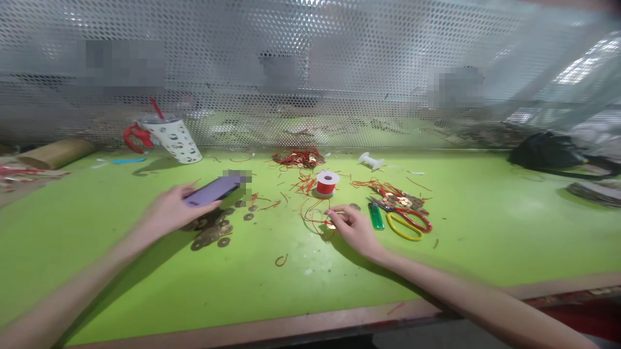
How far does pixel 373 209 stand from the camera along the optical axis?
38.7cm

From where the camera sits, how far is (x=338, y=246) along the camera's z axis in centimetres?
29.4

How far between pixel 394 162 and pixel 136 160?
3.052ft

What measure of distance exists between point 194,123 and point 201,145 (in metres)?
0.259

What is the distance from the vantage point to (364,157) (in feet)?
1.851

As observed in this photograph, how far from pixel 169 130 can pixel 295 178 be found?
38.0 cm

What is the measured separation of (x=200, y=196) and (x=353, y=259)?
35.6cm

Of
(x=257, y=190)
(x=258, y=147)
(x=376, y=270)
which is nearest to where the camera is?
(x=376, y=270)

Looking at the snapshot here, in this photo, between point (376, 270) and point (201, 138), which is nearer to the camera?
point (376, 270)

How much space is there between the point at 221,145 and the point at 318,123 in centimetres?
51.2

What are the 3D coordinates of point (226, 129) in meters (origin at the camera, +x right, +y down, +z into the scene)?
(-0.396, -0.272, 0.700)

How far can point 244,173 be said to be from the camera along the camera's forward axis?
1.242ft

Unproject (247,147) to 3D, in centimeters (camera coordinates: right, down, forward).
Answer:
(-26.7, -14.5, 62.1)

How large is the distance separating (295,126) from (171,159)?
56.7 centimetres

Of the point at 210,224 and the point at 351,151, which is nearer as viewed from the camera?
the point at 210,224

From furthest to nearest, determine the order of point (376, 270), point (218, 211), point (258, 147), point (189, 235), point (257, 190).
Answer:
1. point (258, 147)
2. point (257, 190)
3. point (218, 211)
4. point (189, 235)
5. point (376, 270)

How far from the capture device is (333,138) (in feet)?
2.880

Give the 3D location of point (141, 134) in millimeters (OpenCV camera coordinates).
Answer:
(-446, -138, 398)

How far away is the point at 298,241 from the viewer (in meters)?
0.311

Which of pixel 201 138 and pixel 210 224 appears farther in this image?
pixel 201 138

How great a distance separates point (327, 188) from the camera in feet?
1.418

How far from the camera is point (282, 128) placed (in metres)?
0.825

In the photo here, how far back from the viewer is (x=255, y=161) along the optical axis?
546 millimetres
